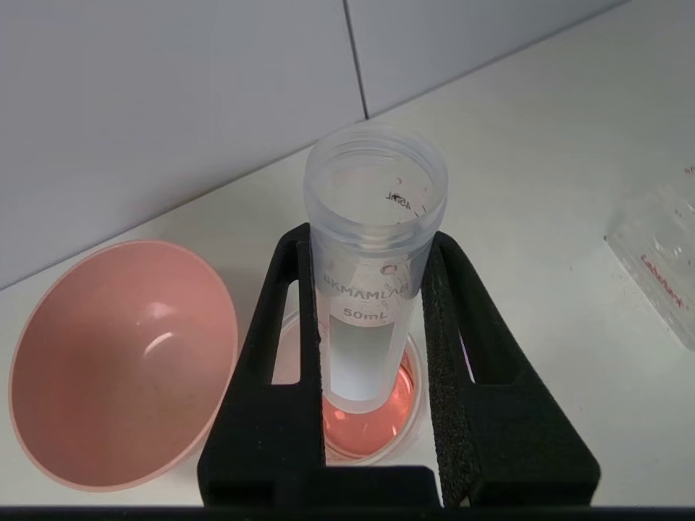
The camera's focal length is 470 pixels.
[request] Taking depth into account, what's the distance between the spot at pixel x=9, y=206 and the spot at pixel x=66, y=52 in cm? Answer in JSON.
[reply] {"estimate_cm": 13.6}
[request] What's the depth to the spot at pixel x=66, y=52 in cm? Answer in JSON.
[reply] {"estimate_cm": 24.5}
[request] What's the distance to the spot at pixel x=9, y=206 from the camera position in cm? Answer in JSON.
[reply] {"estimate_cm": 31.7}
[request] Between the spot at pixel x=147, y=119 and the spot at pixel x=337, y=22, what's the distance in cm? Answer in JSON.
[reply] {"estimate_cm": 14.2}
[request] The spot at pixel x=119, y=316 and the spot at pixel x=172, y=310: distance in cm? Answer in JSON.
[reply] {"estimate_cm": 3.7}
